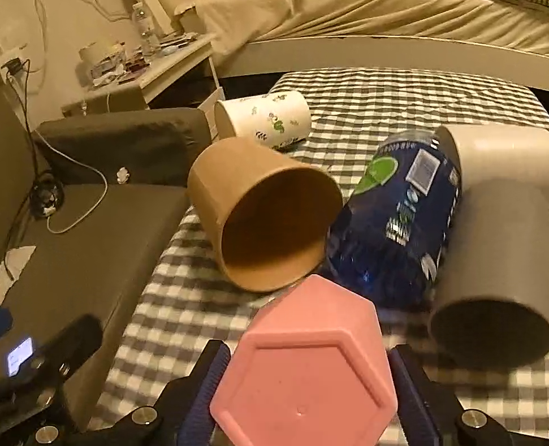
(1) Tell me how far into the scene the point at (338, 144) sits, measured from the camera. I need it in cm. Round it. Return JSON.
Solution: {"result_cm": 35}
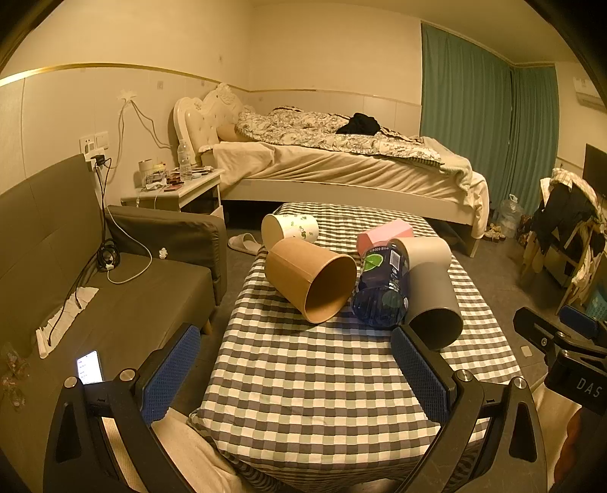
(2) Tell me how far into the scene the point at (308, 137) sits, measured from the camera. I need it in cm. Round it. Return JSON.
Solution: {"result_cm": 136}
